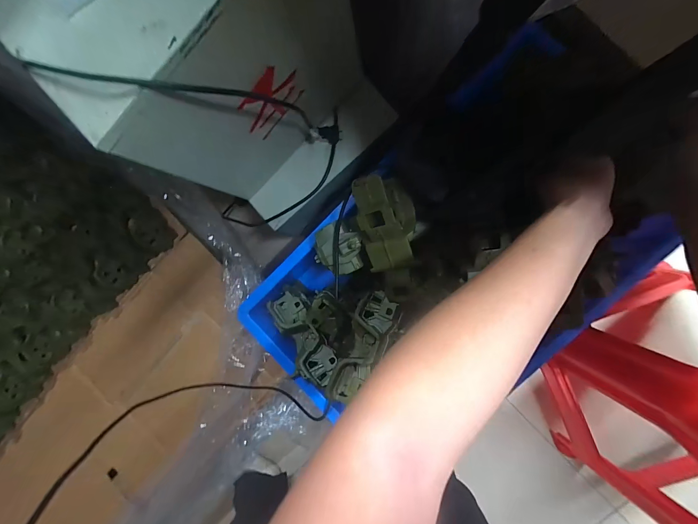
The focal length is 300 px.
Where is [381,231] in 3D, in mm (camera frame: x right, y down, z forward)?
(43, -39, 393)

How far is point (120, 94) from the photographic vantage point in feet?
0.842

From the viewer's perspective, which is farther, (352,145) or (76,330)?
(76,330)

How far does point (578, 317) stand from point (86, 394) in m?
1.102

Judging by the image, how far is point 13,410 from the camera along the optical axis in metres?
0.753

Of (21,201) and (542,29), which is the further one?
(21,201)

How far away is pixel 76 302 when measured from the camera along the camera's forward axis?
69.0cm

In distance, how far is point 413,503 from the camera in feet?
0.495

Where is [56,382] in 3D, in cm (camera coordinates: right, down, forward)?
(-74.4, 30.6, 77.0)

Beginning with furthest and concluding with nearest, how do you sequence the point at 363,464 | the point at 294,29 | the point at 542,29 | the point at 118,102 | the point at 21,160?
the point at 21,160
the point at 294,29
the point at 542,29
the point at 118,102
the point at 363,464

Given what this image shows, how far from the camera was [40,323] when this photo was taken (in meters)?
0.710

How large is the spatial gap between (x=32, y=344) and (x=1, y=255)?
0.213 meters

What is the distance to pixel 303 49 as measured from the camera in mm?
469

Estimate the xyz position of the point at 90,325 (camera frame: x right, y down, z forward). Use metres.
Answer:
(-0.632, 0.154, 0.739)

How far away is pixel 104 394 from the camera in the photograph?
76.9cm

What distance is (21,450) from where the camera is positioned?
2.652 ft

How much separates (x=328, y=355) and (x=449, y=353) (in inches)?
13.12

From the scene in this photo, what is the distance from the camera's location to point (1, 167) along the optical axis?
0.654 meters

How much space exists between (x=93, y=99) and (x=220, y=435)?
2.305 feet

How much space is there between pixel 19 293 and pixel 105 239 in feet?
0.755

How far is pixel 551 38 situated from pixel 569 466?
3.074 ft

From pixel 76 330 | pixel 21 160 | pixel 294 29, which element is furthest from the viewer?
pixel 76 330

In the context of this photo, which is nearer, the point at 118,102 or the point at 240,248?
the point at 118,102
